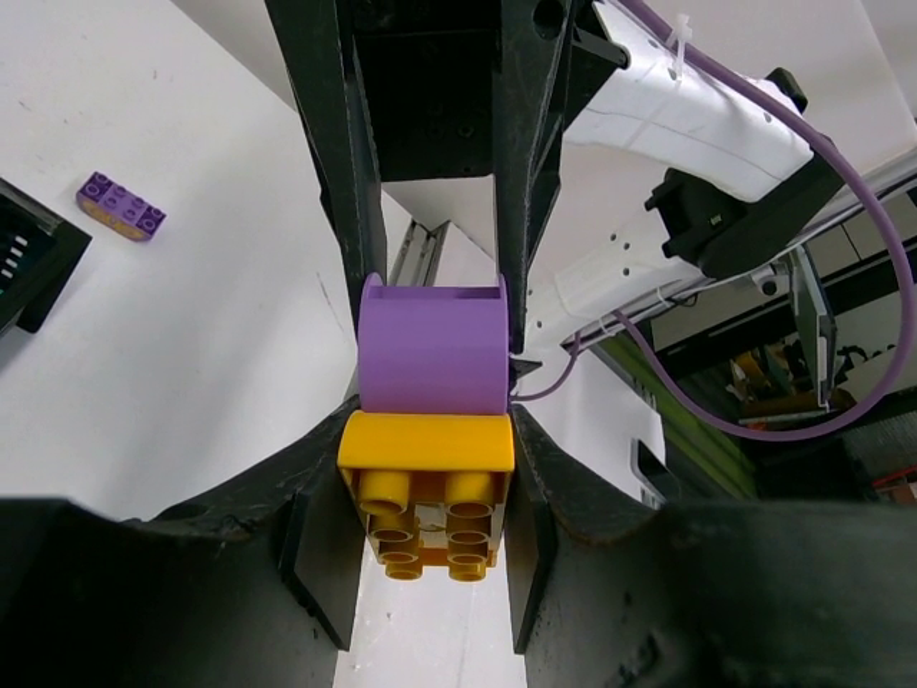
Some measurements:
Prompt: What width must the gripper clear to close on the rounded purple plastic brick at (434, 343) (m)? Tell me briefly.
Response: I'd say 0.031 m.

Prompt: Estimate, in the real 3D scene, the distance from the yellow lego at (424, 476) to the rounded purple plastic brick at (434, 343). Answer in m. Tell me briefly.
Response: They're about 0.027 m apart.

